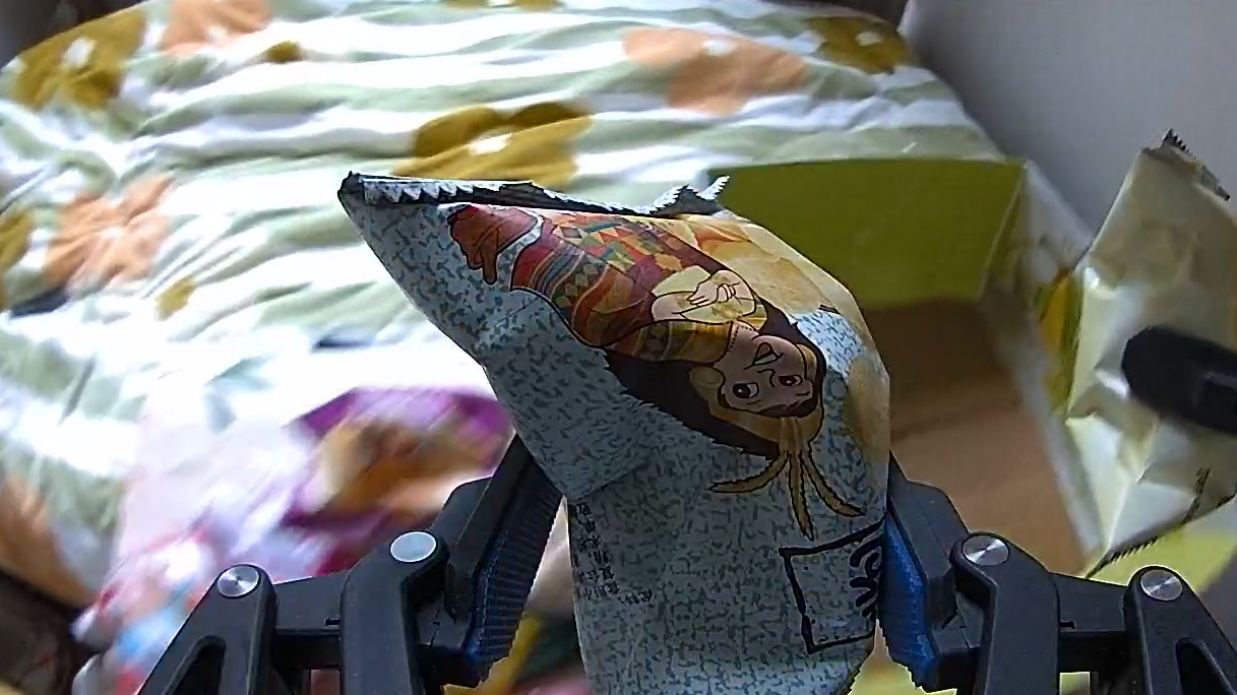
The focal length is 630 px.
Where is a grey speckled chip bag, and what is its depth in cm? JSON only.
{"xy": [703, 463], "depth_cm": 9.0}
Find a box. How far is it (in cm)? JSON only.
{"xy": [886, 230], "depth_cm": 44.0}
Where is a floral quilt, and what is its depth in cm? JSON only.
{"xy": [398, 98], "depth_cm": 88.3}
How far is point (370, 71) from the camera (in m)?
0.92
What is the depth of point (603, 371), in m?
0.09
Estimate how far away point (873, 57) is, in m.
1.20
